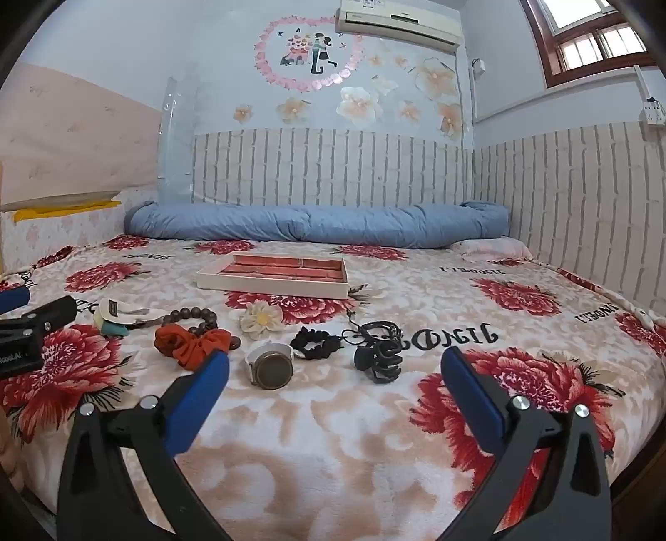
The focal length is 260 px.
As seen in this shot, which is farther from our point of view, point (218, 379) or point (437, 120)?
point (437, 120)

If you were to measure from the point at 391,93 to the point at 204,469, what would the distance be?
1.792 metres

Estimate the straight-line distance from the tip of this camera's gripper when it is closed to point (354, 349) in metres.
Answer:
0.219

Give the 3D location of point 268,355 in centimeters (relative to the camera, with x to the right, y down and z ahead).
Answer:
(-6.7, 8.4, 24.7)

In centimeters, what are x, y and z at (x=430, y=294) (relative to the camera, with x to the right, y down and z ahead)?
(22.0, 4.8, 55.4)

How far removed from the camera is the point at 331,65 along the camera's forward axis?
1229 mm

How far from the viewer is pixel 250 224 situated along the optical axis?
107.1 cm

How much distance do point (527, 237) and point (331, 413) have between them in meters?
1.254

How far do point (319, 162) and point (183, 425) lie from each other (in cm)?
152.7

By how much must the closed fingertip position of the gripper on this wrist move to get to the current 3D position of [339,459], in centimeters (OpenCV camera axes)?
(0.4, 10.7, 3.0)

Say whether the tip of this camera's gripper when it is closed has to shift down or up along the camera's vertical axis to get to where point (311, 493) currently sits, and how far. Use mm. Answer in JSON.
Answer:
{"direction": "down", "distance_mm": 116}

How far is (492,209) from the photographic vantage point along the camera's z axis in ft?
3.516

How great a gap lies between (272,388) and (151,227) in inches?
47.86

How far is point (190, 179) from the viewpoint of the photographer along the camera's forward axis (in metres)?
1.382

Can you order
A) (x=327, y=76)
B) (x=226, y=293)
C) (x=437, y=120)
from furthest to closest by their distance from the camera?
(x=437, y=120) > (x=327, y=76) > (x=226, y=293)

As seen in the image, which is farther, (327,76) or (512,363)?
(327,76)

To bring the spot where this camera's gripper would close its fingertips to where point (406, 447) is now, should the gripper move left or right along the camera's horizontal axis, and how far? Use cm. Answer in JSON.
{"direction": "right", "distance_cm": 5.9}

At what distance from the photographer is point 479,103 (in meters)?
1.238

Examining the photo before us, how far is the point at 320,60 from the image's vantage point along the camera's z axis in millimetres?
1217

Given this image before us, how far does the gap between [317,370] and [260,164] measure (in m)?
1.419

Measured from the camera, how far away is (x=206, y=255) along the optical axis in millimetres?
794

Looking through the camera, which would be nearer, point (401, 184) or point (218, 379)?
point (218, 379)

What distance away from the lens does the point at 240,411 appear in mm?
200

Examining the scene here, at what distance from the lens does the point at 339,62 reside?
1.225m

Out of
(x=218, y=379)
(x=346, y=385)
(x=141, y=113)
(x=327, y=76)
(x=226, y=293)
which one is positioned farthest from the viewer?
(x=327, y=76)

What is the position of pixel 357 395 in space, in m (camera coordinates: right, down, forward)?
(0.025, 0.126, 0.241)

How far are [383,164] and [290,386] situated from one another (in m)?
1.461
